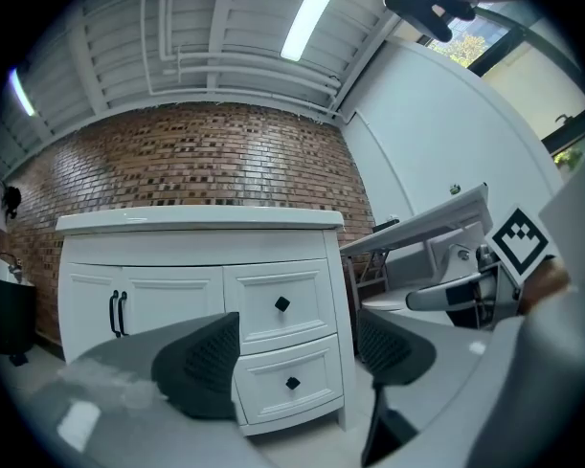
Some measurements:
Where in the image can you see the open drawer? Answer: Open drawer not found.
